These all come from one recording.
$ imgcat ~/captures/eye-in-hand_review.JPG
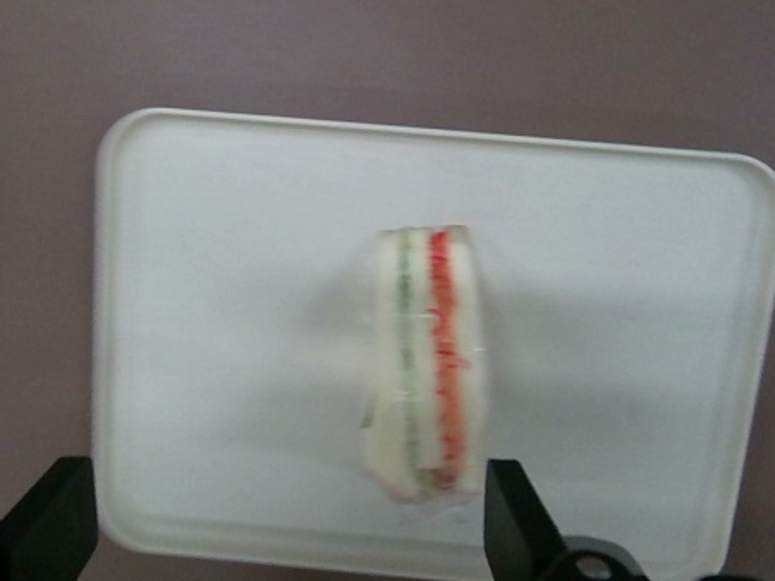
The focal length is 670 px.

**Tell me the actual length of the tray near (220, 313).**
38.9 cm.

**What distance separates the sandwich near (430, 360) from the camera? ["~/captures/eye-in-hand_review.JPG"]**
32.1 cm.

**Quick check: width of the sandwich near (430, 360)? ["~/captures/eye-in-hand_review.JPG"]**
5.6 cm.

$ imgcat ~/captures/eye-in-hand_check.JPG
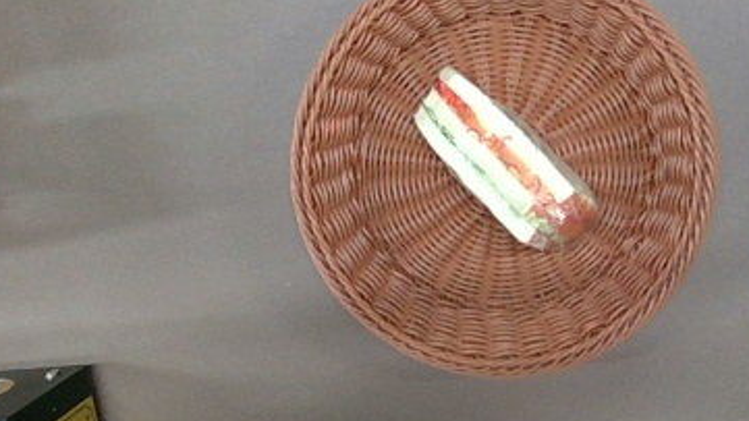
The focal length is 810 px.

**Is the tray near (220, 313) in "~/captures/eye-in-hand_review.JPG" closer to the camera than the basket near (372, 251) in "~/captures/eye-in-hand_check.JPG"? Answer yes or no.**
Yes.

